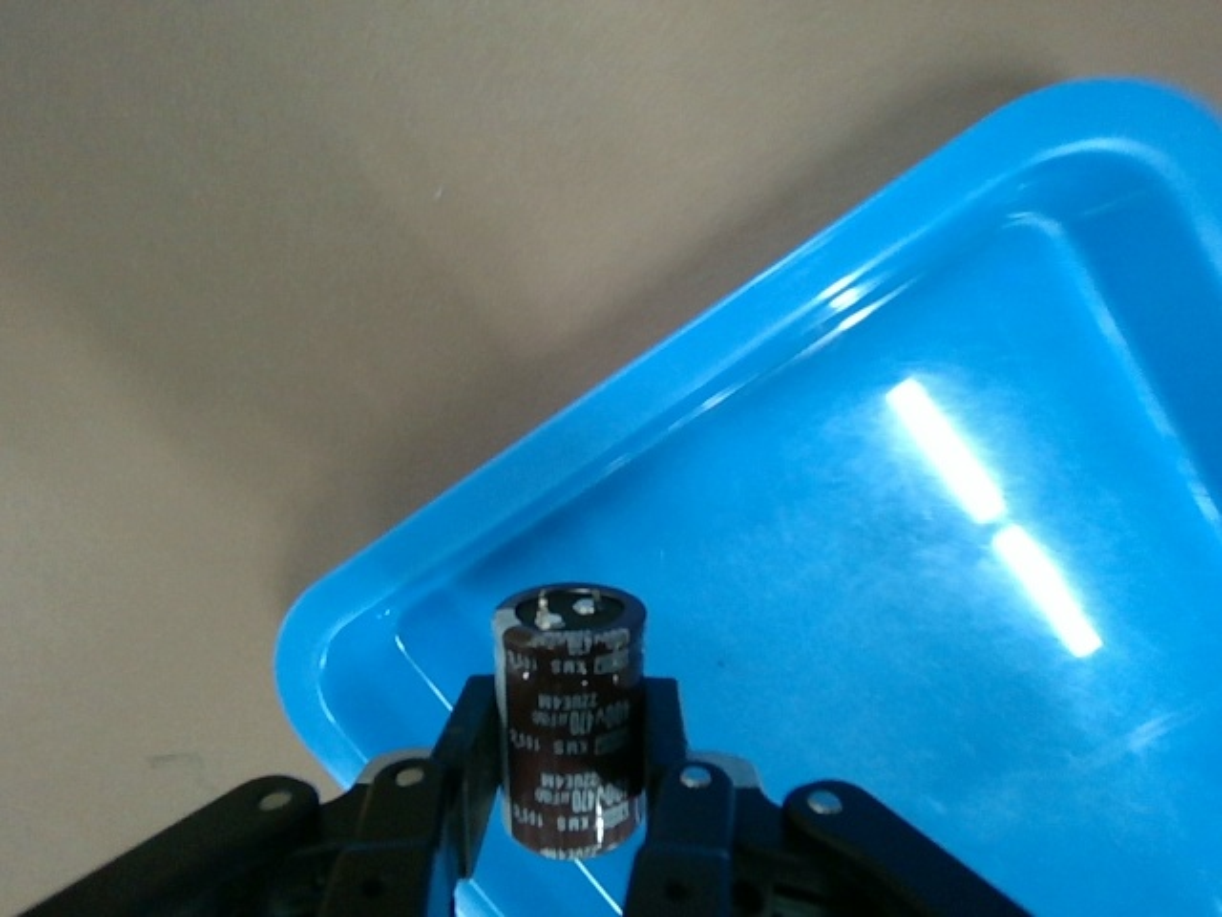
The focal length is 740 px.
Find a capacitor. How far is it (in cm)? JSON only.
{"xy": [569, 640], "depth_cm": 13.8}
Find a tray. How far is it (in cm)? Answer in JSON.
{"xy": [902, 497], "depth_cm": 19.4}
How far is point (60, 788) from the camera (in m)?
0.255
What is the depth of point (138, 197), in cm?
19.7
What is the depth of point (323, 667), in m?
0.196
